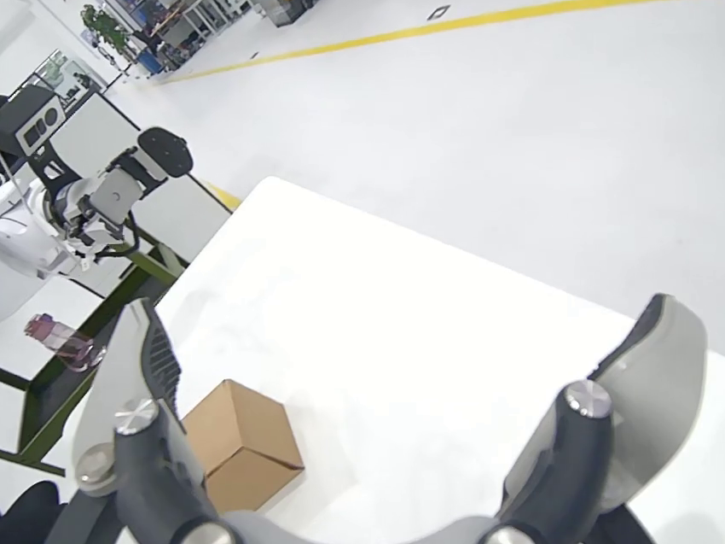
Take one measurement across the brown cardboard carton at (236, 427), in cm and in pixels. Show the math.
Physical size ≈ 12.1 cm
Endpoints: (220, 383), (265, 502)
Size in pixels = √((265 - 220)² + (502 - 383)²) = 127 px
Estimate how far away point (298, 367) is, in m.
0.461
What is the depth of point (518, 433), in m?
0.295
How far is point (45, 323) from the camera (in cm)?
99.6
